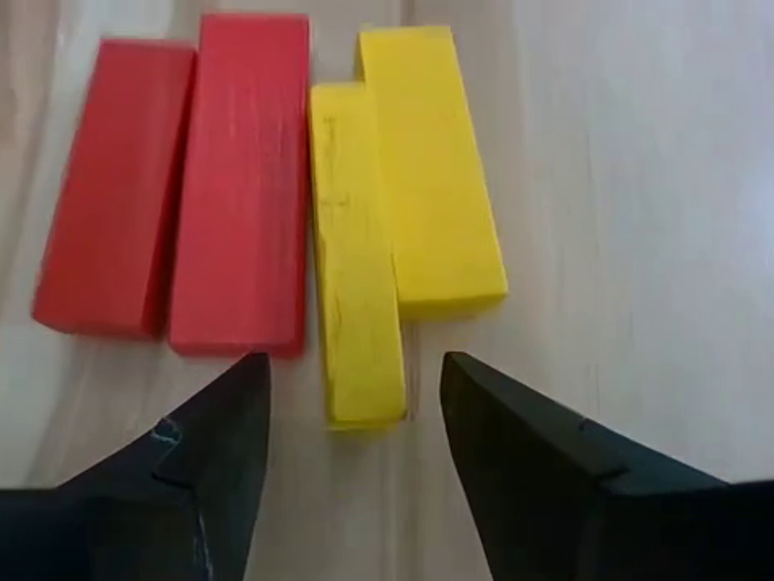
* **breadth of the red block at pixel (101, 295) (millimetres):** 26
